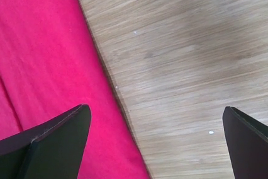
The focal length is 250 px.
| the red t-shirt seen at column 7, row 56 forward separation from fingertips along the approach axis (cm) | 12.3 |
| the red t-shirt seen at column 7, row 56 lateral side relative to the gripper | left |
